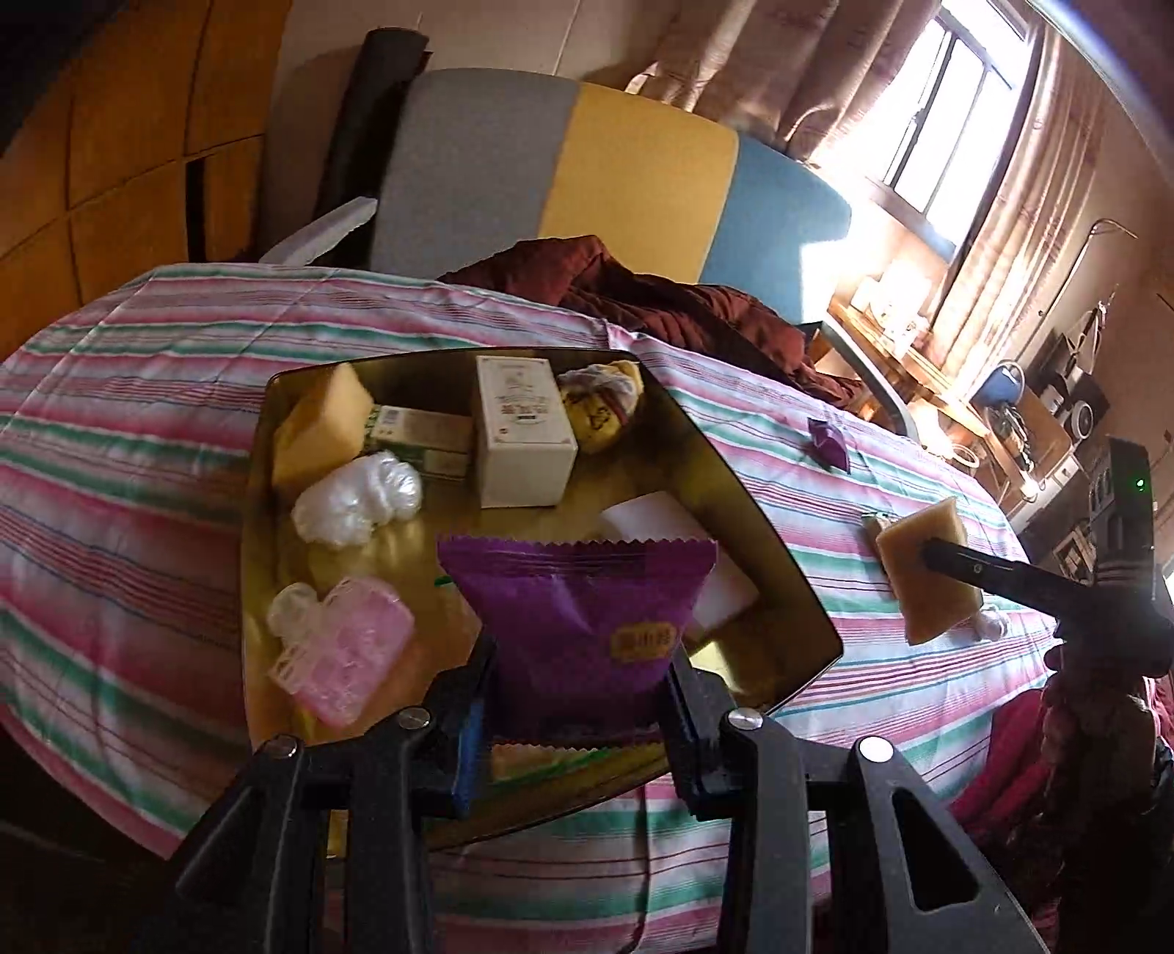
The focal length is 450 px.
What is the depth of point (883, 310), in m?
1.088
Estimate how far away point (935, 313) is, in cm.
116.4
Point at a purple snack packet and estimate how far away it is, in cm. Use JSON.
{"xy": [580, 624], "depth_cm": 8.5}
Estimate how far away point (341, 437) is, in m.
0.216
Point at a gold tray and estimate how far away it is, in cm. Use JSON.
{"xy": [762, 528], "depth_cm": 25.4}
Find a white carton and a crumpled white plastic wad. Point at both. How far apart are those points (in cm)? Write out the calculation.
White carton: pixel (521, 440), depth ≈ 24.5 cm
Crumpled white plastic wad: pixel (356, 499), depth ≈ 21.5 cm
Difference in the image plane ≈ 9.0 cm
Depth difference = 24.5 − 21.5 = 3.0 cm
Total distance = √(difference in the image plane² + depth difference²) = √(9.0² + 3.0²) = 9.5 cm
